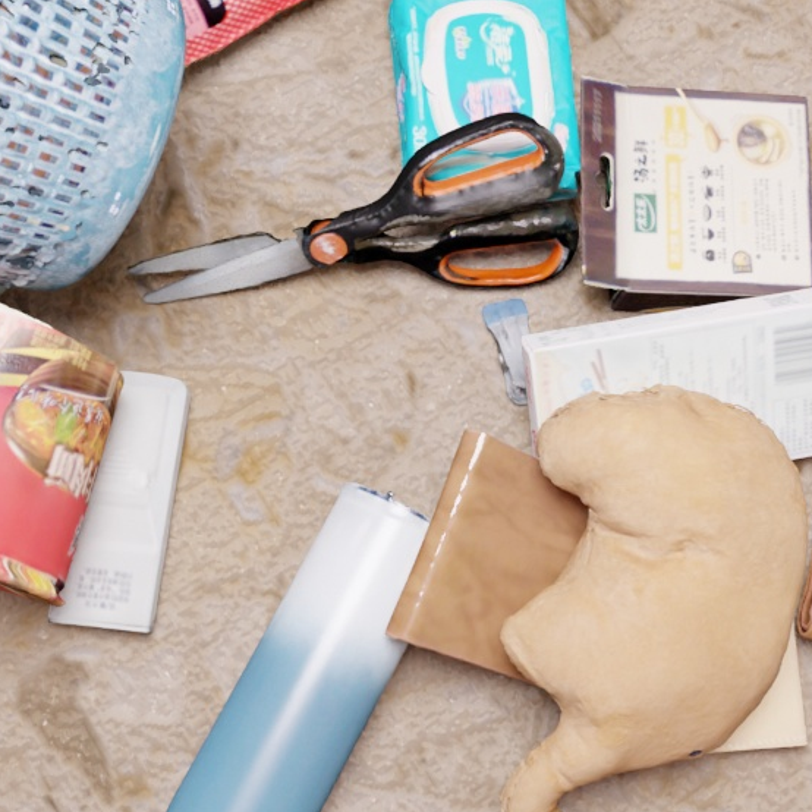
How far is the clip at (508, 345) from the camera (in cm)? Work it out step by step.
Opposite edges: (497, 301), (526, 404)
Actual size parallel to the image plane ≈ 5.5 cm
Size in the image = √((526 - 497)² + (404 - 301)²) = 107 px
Focal length ≈ 1340 px
Distance = focal length × actual size / size in the image = 1340 × 5.5 / 107 = 68.9 cm
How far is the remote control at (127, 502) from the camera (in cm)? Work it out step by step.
Opposite edges: (155, 373), (99, 629)
Actual size parallel to the image plane ≈ 12.7 cm
Size in the image = √((155 - 99)² + (629 - 373)²) = 262 px
Distance = focal length × actual size / size in the image = 1340 × 12.7 / 262 = 65.0 cm
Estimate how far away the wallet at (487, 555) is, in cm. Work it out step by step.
Opposite edges: (530, 454), (451, 658)
Actual size parallel to the image plane ≈ 10.3 cm
Size in the image = √((530 - 451)² + (658 - 454)²) = 219 px
Distance = focal length × actual size / size in the image = 1340 × 10.3 / 219 = 63.0 cm
